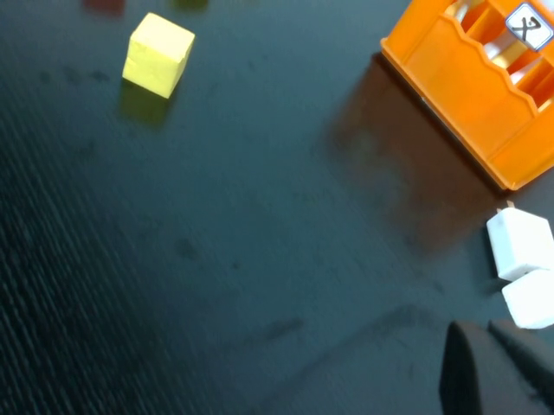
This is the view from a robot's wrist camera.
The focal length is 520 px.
Prompt: closer to camera: the point at (42, 132) or the point at (192, 375)?
[A] the point at (42, 132) [B] the point at (192, 375)
Response: B

Prompt: Measure the straight-line distance from the point at (403, 79) to the white block at (533, 298).
[A] 2.3 inches [B] 9.6 inches [C] 4.7 inches [D] 19.4 inches
Response: B

Prompt: I want to know how far the point at (54, 344) is from the camera.
[A] 10.2 inches [B] 21.6 inches
Response: A

Prompt: Which is the closer of the two, the white block at (533, 298) or the point at (403, 79)?
[A] the point at (403, 79) [B] the white block at (533, 298)
Response: B

Prompt: What distance separates the point at (200, 180) from the camera?
[A] 7.4 inches [B] 13.8 inches [C] 4.0 inches
Response: B

Prompt: Quick sanity check: the point at (322, 276) more than 30 inches out from the camera?
[A] No [B] Yes
Response: A

